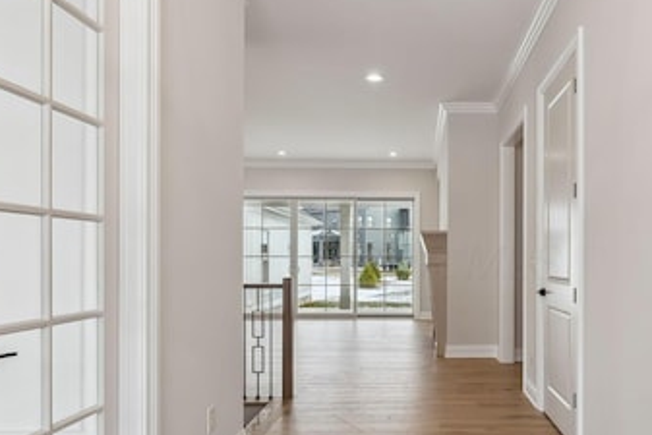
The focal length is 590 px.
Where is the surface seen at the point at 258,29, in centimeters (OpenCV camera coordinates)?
(-45, -134, 452)

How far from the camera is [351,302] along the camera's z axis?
10.4m

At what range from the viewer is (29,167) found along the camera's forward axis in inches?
71.5

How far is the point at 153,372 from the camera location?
2.18 m

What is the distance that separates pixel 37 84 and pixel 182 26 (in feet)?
2.80

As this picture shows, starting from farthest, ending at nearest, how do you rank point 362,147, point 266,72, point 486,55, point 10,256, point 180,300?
point 362,147, point 266,72, point 486,55, point 180,300, point 10,256

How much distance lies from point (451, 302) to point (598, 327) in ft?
11.6

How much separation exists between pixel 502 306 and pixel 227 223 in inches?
141

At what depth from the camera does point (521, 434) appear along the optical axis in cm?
334

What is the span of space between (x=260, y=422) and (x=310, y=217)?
22.4 feet

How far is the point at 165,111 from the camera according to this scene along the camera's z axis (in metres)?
2.39

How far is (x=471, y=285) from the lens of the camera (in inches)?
239

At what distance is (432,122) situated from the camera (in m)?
7.08

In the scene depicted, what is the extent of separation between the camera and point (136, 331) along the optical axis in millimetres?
2158

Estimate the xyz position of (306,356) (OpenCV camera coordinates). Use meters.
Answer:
(-0.18, 1.53, 6.45)

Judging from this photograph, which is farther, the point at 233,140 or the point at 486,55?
the point at 486,55

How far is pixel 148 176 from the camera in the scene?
2.21 metres

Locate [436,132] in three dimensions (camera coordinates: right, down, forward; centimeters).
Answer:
(145, -109, 752)

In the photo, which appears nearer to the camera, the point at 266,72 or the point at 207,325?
the point at 207,325

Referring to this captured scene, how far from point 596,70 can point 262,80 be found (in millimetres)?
3632

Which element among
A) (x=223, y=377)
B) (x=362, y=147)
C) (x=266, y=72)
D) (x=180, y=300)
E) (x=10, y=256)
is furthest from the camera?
(x=362, y=147)

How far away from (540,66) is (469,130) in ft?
7.25

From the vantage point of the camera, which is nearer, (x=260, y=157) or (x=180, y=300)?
(x=180, y=300)
